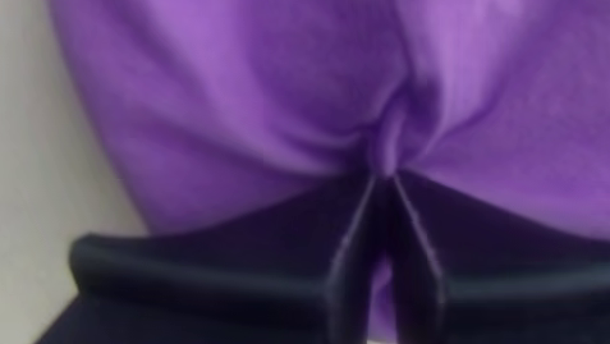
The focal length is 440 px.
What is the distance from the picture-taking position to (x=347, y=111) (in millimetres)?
120

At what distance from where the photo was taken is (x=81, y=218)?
135 millimetres

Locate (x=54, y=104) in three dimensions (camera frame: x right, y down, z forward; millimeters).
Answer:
(-83, -16, 127)

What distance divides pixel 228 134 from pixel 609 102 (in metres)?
0.116

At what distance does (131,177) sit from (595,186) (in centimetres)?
14.9

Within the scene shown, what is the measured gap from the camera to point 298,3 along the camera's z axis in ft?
0.384

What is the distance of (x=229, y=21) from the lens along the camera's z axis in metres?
0.121

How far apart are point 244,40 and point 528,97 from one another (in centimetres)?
8.5

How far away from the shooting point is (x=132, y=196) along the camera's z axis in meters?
0.130

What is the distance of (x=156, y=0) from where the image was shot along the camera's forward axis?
11.5cm

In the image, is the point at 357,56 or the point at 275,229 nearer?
the point at 275,229

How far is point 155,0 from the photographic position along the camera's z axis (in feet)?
0.379

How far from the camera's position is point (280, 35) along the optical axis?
0.394ft

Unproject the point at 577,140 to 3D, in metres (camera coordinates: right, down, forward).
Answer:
(0.084, -0.006, 0.118)

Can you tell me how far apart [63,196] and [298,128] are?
0.280 feet

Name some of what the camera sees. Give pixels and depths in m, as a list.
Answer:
- shirt [541,91]: 0.114 m

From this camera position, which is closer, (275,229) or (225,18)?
(275,229)
